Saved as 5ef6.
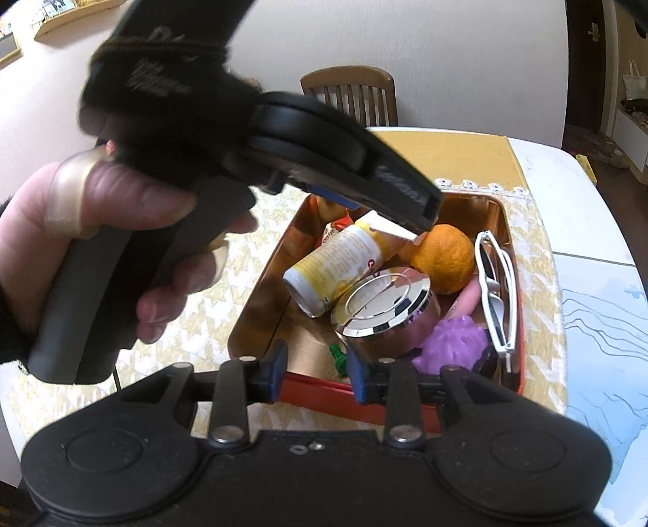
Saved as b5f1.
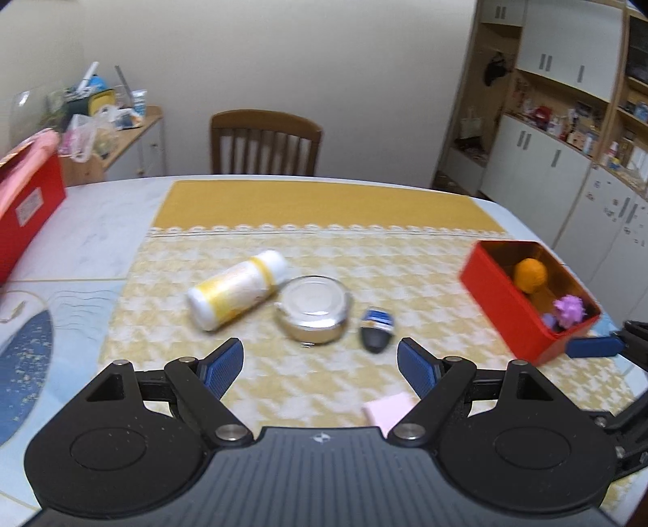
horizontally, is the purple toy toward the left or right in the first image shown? right
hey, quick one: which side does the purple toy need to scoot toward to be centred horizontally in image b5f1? left
